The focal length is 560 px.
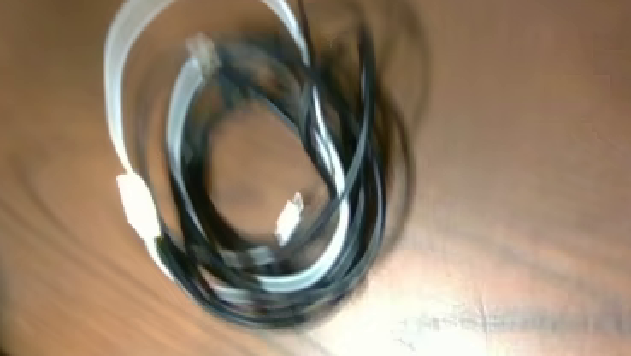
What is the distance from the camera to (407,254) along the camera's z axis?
263 millimetres

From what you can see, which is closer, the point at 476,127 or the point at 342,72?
the point at 476,127

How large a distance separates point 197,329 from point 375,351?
111 mm

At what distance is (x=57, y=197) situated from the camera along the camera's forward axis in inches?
14.44

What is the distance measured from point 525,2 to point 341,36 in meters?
0.083

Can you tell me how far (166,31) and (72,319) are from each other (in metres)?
0.203

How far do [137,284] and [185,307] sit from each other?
0.039m

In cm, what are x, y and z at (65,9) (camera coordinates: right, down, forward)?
(-16.0, -10.7, 35.6)

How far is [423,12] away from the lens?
25.8cm

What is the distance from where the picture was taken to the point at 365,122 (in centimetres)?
26.5

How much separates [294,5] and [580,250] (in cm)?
17.5

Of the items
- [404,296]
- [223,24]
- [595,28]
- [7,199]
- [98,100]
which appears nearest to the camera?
[595,28]

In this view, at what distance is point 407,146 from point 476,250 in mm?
57

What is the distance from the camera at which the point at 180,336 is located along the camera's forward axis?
325 mm

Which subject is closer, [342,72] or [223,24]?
[342,72]

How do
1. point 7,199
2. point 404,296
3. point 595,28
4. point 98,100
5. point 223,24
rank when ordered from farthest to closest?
point 7,199
point 98,100
point 223,24
point 404,296
point 595,28

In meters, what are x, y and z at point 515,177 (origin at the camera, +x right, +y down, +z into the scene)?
(0.085, 0.000, 0.242)

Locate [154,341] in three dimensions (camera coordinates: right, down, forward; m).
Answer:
(-0.100, 0.102, 0.334)

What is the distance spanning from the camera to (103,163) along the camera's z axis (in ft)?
1.138

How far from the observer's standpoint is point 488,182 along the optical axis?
0.810 ft

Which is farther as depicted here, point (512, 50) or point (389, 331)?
point (389, 331)

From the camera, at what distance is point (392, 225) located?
26.6 centimetres

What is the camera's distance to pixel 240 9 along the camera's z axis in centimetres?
29.9
